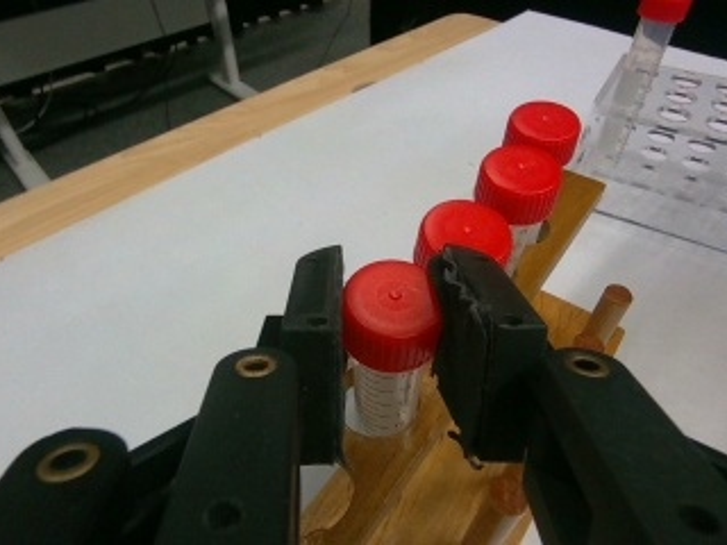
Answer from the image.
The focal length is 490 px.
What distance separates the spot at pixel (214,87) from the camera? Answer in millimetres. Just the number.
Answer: 1819
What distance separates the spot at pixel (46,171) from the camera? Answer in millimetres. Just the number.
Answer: 1453
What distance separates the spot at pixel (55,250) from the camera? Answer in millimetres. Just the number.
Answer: 298
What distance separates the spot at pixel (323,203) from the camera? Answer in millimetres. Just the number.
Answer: 333
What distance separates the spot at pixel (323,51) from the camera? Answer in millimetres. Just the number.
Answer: 2050
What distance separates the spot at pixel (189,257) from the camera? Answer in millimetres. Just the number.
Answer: 295
